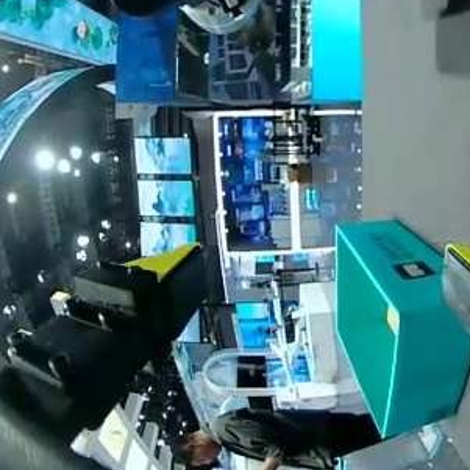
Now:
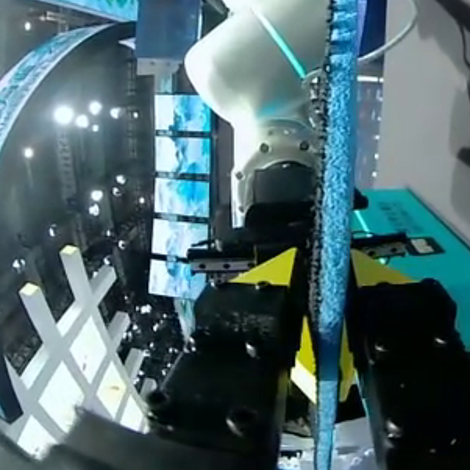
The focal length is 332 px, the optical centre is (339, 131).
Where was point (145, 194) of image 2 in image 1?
[131, 238]
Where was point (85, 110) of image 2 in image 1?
[66, 154]
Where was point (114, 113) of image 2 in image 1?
[95, 157]
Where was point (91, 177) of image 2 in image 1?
[75, 222]
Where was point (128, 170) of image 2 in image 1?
[113, 215]
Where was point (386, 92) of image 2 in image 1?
[366, 128]
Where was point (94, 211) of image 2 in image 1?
[81, 257]
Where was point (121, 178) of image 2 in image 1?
[106, 223]
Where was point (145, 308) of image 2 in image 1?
hidden
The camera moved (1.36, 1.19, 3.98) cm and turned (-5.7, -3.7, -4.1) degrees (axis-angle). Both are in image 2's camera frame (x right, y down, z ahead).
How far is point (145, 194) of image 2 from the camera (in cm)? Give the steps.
Same point in image 1: (131, 238)
Lens distortion: too large to triangulate
Estimated depth ~ 586.3 cm
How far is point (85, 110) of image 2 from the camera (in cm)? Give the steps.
Same point in image 1: (66, 154)
Lens distortion: too large to triangulate
Estimated depth ~ 438.1 cm
